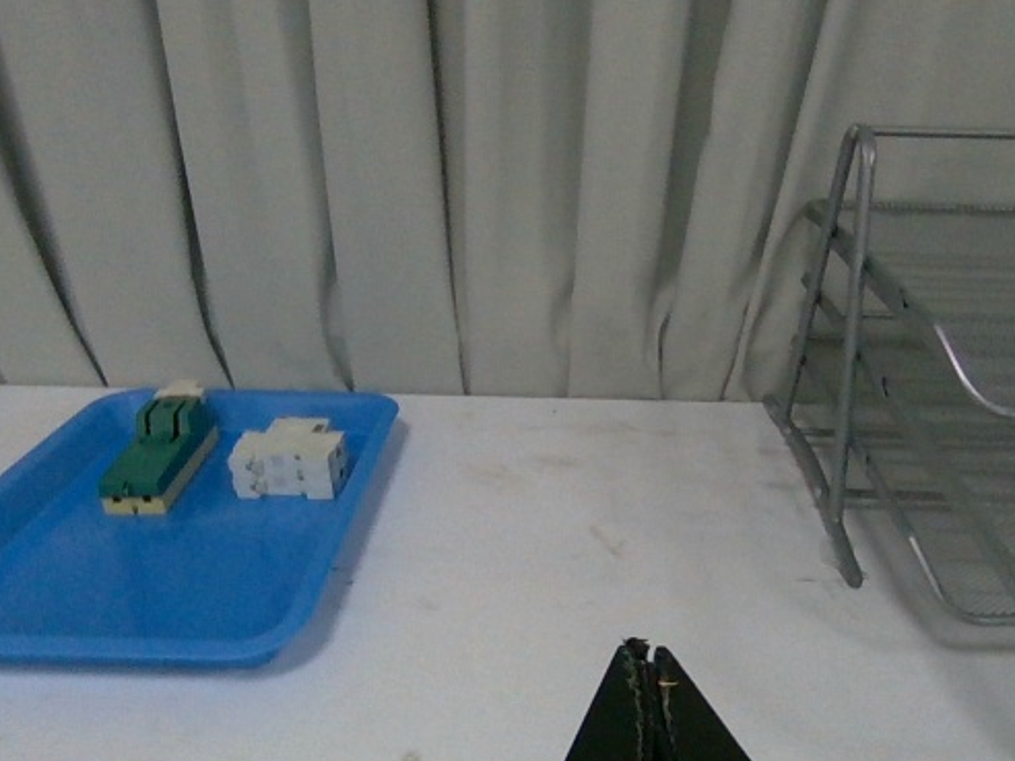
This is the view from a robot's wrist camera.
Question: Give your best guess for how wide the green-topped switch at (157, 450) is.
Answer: That'd be about 5.6 cm.

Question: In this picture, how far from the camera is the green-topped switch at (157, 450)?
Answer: It's about 61.7 cm away.

